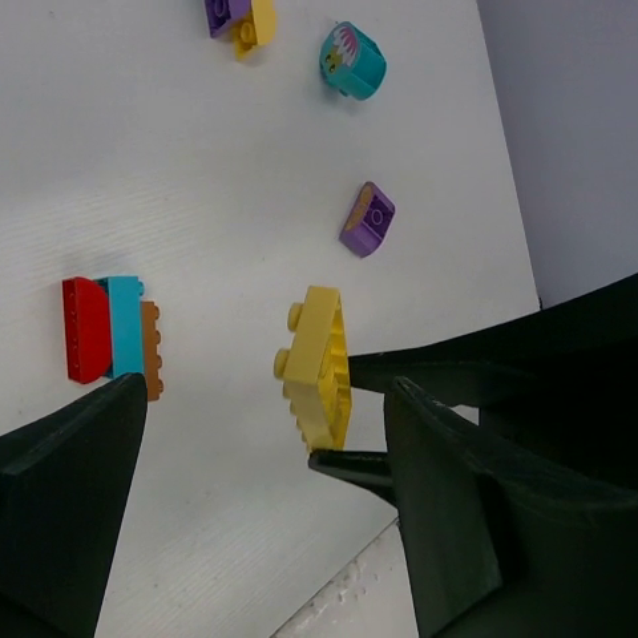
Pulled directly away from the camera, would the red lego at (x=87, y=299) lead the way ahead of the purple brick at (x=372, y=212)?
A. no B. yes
A.
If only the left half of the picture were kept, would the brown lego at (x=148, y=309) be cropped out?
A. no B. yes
A.
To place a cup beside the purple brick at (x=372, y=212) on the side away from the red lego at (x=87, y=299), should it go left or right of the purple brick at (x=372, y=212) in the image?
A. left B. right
B.
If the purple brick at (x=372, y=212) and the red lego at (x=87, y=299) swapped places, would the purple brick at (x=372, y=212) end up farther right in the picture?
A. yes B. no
B.
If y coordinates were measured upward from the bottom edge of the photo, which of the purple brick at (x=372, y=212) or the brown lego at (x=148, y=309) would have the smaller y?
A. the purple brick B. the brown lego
B.
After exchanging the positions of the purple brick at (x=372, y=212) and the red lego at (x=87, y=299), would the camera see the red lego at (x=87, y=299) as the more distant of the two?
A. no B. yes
B.
